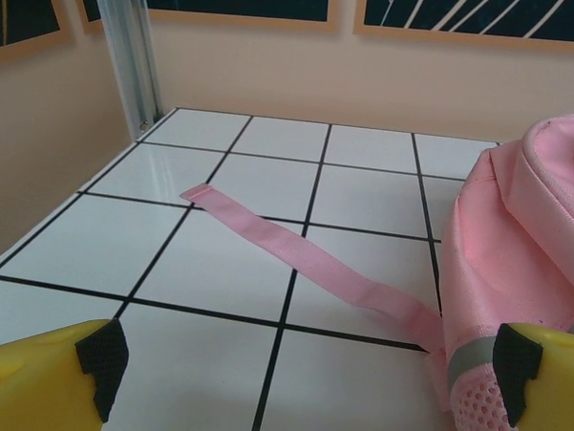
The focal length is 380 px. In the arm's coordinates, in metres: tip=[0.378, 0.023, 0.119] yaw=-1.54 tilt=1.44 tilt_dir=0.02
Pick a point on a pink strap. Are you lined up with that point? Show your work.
Pink strap: at (296, 249)
Going straight down, the gripper lands: below the image
Offset right in the image ≈ -0.002 m
Offset up in the image ≈ 0.158 m
Image right, in the arm's axes = (cos(yaw), sin(yaw)) = (cos(-1.54), sin(-1.54)) = (0.031, -1.000)
Image up, in the arm's axes = (-sin(yaw), cos(yaw)) = (1.000, 0.031)
Move = offset right × image right + offset up × image up = -0.002 × (0.031, -1.000) + 0.158 × (1.000, 0.031) = (0.158, 0.007) m
New position = tip + move = (0.378, 0.023) + (0.158, 0.007) = (0.536, 0.030) m
Distance to move = √(0.158² + 0.007²) = 0.158 m
Lined up (within 0.02 m)? 0.158 ≥ 0.02, so no
